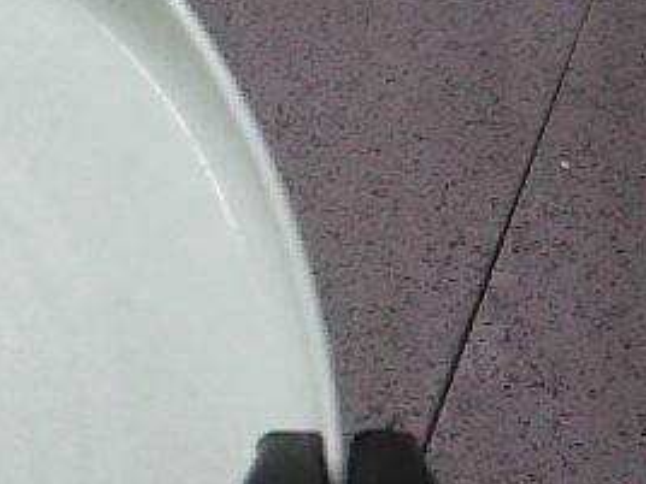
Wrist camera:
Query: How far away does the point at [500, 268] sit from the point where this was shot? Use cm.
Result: I'd estimate 44.3 centimetres.
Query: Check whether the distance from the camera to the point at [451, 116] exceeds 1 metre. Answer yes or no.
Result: no
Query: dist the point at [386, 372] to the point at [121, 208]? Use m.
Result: I get 0.264 metres.
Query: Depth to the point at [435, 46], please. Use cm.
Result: It's about 56.1 centimetres away.
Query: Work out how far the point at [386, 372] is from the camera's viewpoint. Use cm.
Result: 41.2 centimetres, roughly.
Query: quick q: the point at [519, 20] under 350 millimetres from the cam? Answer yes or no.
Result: no
